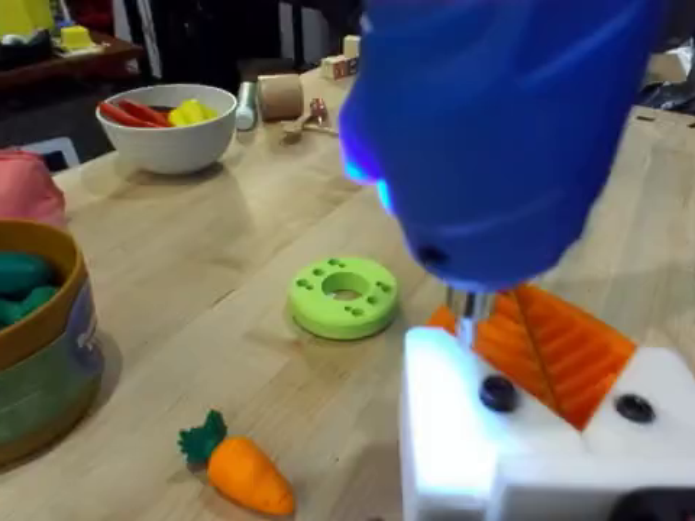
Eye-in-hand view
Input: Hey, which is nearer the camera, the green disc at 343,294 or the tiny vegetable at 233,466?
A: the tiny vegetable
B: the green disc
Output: A
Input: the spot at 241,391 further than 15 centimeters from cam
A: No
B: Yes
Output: B
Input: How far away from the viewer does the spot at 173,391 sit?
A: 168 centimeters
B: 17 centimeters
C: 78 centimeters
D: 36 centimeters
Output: D
